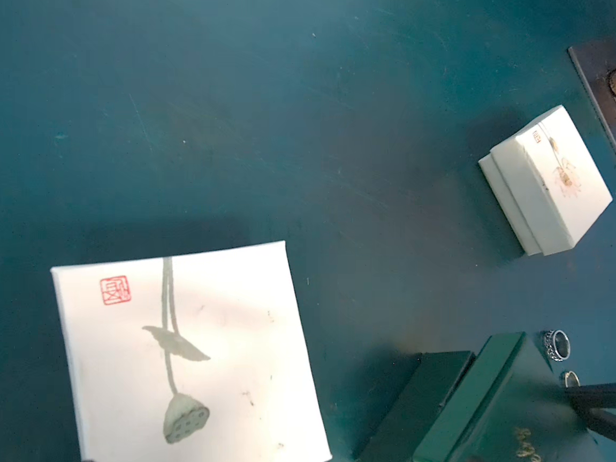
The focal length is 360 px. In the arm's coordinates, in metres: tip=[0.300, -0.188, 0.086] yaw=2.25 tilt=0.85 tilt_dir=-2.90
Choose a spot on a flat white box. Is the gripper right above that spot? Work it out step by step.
Flat white box: at (189, 358)
Going straight down, the gripper lands at: (234, 432)
Gap right in the picture ≈ -0.017 m
Gap up in the picture ≈ 0.023 m
Picture right, in the arm's axes = (cos(yaw), sin(yaw)) = (cos(2.25), sin(2.25)) = (-0.628, 0.778)
Picture up, in the arm's axes = (-sin(yaw), cos(yaw)) = (-0.778, -0.628)
Move = gap right × picture right + gap up × picture up = -0.017 × (-0.628, 0.778) + 0.023 × (-0.778, -0.628) = (-0.007, -0.028) m
Target = tip + move = (0.300, -0.188) + (-0.007, -0.028) = (0.293, -0.216) m
Length of the move = √((-0.007)² + (-0.028)²) = 0.029 m
Lined up (within 0.02 m)? 0.029 ≥ 0.02, so no
